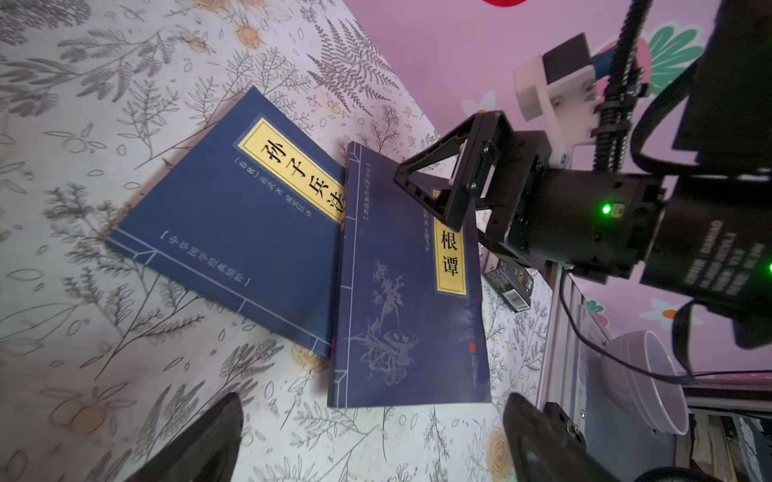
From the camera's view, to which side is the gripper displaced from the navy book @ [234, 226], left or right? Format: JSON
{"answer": "right"}
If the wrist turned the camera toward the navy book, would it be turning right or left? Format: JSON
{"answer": "left"}
